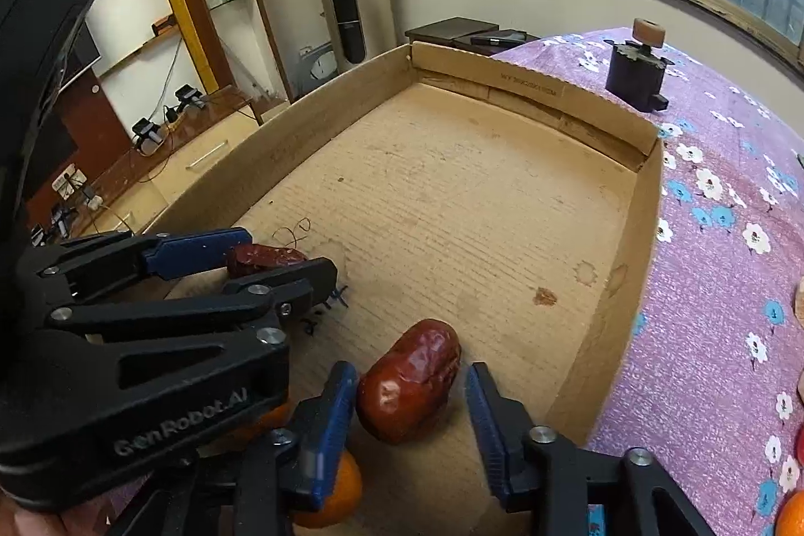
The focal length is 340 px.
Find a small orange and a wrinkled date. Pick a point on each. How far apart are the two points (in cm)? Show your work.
Small orange: pixel (341, 503), depth ≈ 9.0 cm
Wrinkled date: pixel (403, 392), depth ≈ 10.4 cm
Offset in the image plane ≈ 4.0 cm
Depth offset = 10.4 − 9.0 = 1.4 cm
Total distance = √(offset in the image plane² + depth offset²) = √(4.0² + 1.4²) = 4.2 cm
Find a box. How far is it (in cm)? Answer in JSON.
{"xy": [489, 196], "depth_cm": 17.9}
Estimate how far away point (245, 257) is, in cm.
13.3
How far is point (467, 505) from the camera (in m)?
0.106
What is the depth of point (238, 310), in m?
0.085
